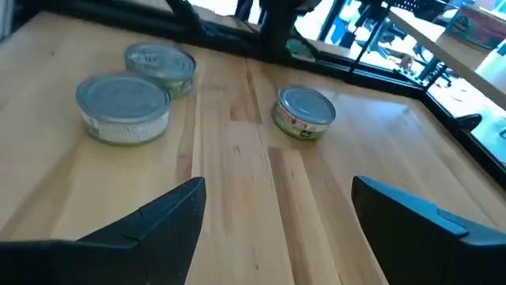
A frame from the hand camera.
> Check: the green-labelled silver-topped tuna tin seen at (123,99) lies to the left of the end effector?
Yes
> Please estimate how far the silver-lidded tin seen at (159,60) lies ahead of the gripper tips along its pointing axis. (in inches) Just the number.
9.8
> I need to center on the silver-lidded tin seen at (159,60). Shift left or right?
left
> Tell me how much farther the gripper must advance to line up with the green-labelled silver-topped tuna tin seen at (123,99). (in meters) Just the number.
0.160
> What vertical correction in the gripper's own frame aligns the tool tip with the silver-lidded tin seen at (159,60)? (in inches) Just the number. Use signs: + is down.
-1.5
